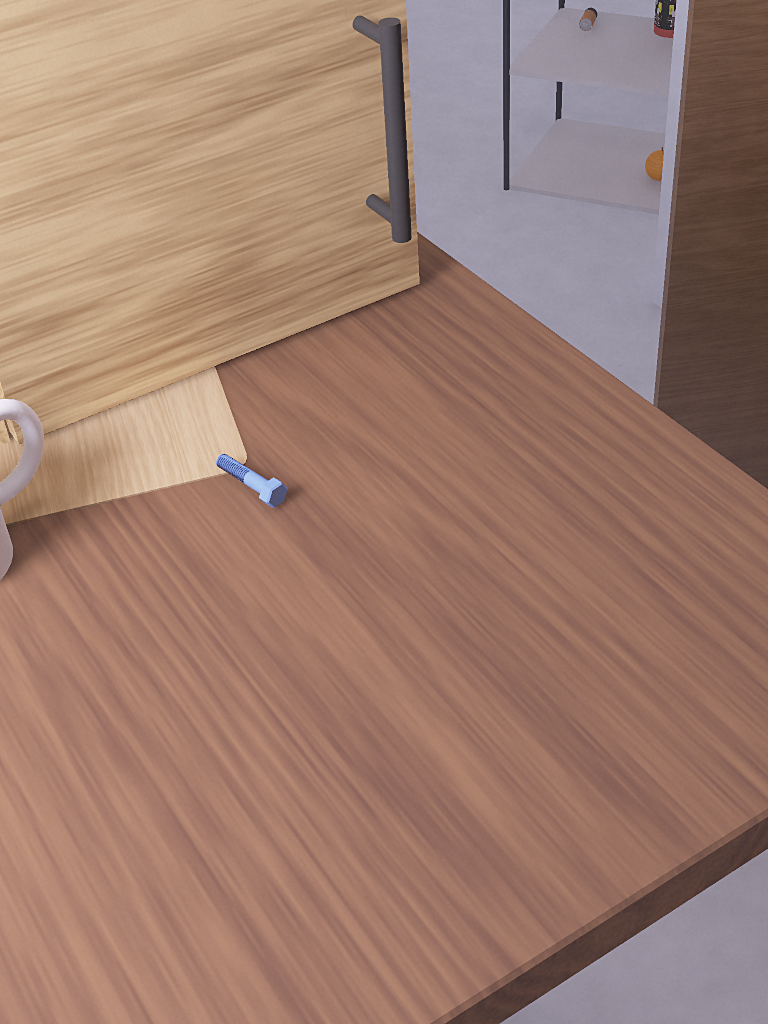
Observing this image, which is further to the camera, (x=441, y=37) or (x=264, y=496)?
(x=441, y=37)

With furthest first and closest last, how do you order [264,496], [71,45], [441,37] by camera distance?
1. [441,37]
2. [264,496]
3. [71,45]

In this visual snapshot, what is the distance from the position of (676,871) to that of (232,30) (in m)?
0.439

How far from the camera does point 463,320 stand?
80.4 centimetres

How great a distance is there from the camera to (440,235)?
2.590 m

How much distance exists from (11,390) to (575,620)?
1.032 ft

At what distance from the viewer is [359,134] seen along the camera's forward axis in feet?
2.444

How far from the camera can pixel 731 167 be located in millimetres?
1436

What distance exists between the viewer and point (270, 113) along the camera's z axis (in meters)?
0.707

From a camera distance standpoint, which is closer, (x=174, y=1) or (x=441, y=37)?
(x=174, y=1)

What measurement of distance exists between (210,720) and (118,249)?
25.7cm

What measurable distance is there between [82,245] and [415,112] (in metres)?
2.415

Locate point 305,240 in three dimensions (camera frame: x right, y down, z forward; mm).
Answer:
(-44, -150, 764)

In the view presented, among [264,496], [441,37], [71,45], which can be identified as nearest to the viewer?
[71,45]

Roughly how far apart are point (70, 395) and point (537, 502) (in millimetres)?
255

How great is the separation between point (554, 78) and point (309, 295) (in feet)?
6.191

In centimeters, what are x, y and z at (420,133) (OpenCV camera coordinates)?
(7.7, -79.8, 290.6)

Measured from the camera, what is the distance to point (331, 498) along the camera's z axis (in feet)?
2.270

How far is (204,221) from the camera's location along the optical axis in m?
0.721

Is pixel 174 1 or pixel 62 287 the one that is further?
pixel 62 287

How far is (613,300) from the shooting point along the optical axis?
2.392 m

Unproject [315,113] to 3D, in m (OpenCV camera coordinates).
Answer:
(-0.036, -0.209, 0.722)

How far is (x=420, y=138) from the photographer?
9.478 ft
